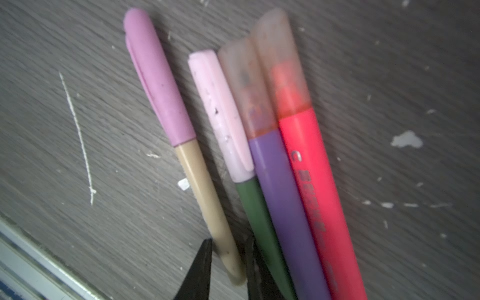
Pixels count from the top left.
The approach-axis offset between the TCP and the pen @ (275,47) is 15 mm.
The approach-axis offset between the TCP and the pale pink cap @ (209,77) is 15 mm.
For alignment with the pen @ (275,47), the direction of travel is right.
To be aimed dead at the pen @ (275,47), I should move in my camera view up.
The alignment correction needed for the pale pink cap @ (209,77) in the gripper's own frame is 8 mm to the left and 82 mm up.
